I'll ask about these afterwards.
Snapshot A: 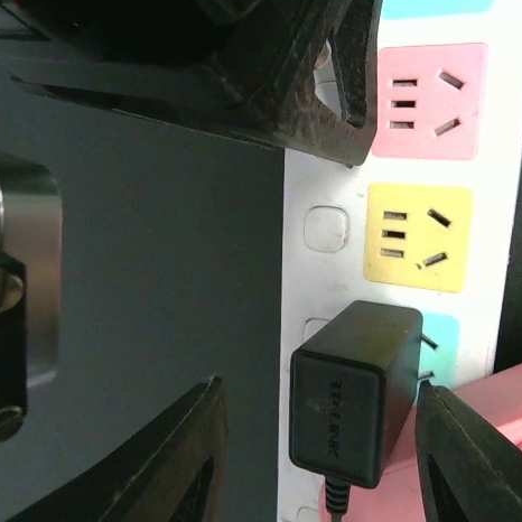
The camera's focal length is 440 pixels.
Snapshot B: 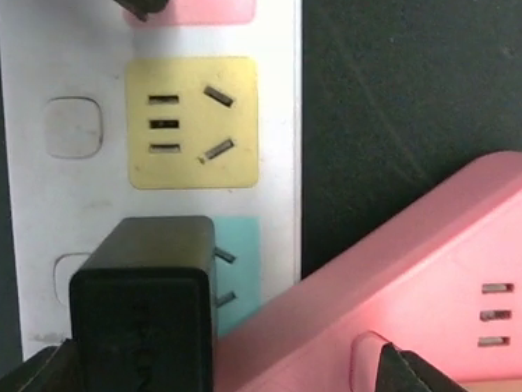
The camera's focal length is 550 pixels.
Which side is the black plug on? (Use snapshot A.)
right

